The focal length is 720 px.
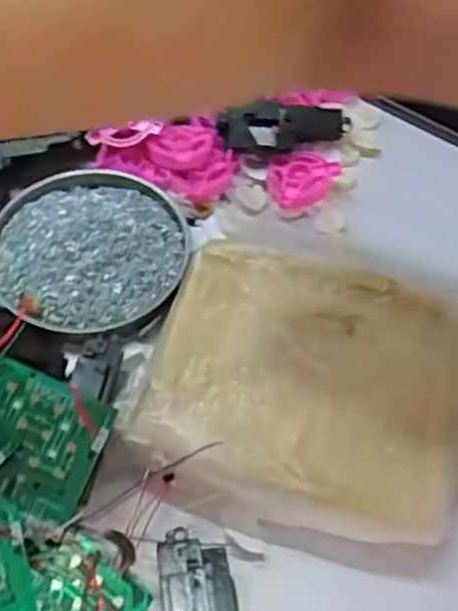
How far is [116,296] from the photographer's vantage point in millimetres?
480

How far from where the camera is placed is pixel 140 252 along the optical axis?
19.71 inches

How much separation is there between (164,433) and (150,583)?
78 millimetres

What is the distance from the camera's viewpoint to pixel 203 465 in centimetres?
39.3

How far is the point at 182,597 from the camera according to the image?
36.5cm

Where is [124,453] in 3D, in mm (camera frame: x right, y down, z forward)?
(-59, 82, 410)

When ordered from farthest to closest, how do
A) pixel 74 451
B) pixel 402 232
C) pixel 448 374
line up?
pixel 402 232 → pixel 448 374 → pixel 74 451

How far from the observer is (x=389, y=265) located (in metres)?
0.514

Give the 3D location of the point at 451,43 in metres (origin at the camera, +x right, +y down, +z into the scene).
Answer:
(0.082, -0.096, 0.263)

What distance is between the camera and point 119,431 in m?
0.410

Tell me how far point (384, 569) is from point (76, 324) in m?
0.231

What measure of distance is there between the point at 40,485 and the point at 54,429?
0.097 ft

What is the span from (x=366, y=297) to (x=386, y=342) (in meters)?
0.033

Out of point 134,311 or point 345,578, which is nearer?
point 345,578

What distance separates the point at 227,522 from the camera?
412mm

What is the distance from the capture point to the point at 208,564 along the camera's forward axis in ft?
1.261

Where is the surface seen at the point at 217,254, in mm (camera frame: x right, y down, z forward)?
(-8, -34, 476)

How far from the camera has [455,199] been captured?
565 millimetres

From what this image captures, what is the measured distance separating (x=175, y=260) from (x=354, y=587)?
230mm

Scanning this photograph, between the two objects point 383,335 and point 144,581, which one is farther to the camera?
point 383,335

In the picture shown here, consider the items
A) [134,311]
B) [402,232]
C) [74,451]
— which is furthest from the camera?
[402,232]

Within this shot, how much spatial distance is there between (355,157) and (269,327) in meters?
0.203

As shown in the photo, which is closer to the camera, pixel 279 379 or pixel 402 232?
pixel 279 379
